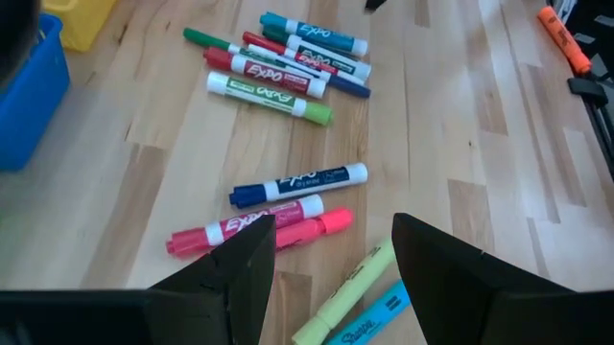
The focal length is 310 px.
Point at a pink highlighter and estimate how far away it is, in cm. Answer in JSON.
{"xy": [299, 234], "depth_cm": 24.2}
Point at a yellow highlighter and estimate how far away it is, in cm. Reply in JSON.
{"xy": [359, 286], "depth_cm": 23.4}
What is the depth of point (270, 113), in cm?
30.0
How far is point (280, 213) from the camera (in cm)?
24.4
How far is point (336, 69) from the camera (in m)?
0.331
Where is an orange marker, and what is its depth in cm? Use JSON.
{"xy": [549, 18], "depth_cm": 48.3}
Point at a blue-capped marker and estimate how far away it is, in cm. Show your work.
Pixel: (312, 182)
Edges: (229, 199), (366, 172)
Apparent span = √((366 - 229)² + (199 - 172)²) = 140 px
Real span ≈ 12.1 cm
Distance from the camera = focal length × real span / apparent span = 310 × 12.1 / 140 = 26.8 cm
